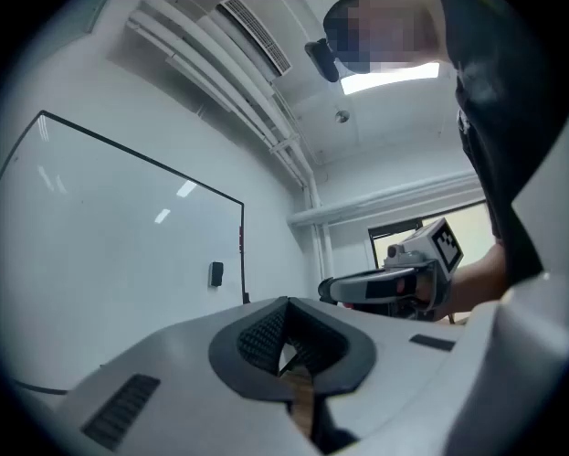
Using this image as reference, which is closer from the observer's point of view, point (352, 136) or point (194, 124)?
point (194, 124)

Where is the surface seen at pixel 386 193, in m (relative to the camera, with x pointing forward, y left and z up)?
(1.597, -1.400, 0.483)

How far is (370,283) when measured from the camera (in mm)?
124

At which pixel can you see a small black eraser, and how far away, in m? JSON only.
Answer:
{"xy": [215, 275], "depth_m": 0.609}

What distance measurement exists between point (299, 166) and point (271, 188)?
743mm

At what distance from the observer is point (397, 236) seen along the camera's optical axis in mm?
1966

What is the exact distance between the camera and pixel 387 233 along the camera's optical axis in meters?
2.027

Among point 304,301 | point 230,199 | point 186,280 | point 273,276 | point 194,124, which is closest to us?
point 304,301

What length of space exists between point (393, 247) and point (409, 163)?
287.7 centimetres

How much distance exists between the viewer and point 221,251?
2.350ft

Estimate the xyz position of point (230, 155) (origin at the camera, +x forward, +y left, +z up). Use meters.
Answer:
(1.366, 0.594, 0.794)

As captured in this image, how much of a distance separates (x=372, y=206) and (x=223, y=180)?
1970mm

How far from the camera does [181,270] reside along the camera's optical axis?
0.505m

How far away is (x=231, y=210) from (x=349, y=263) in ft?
6.493

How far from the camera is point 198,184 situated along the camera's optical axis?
67.1cm

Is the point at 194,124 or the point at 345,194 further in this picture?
the point at 345,194

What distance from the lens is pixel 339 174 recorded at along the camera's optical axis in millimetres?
2324

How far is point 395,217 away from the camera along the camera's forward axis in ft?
6.463

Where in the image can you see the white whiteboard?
(113, 270)
